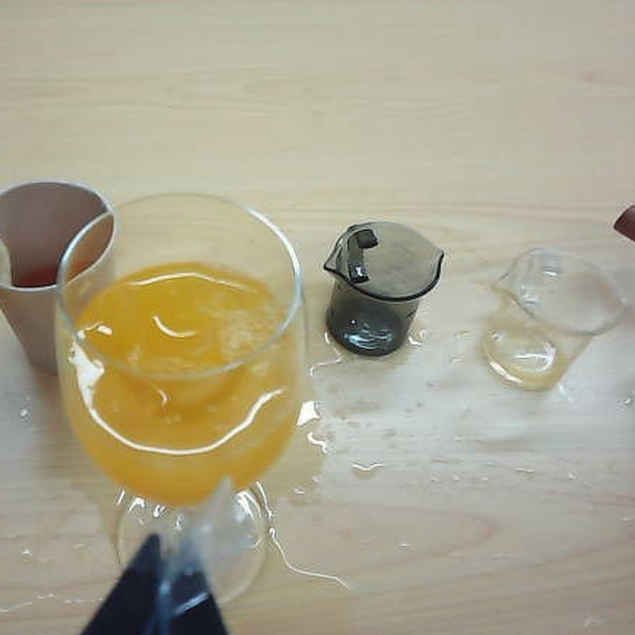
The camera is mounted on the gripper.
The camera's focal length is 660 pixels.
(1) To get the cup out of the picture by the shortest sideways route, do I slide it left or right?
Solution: Right.
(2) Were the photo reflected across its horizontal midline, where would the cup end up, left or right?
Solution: Right.
